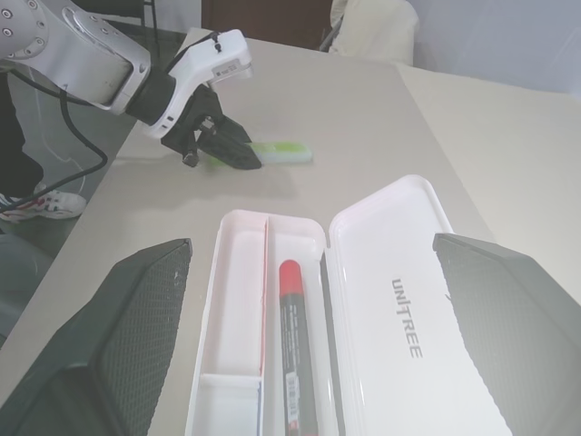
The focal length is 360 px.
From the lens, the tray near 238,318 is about 25.4cm away.
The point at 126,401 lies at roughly 6.1cm from the camera.
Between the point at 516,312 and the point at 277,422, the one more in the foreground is the point at 516,312.
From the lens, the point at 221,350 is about 23.7cm away.
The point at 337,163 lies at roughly 42.6cm from the camera.
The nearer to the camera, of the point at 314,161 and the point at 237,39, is the point at 237,39.
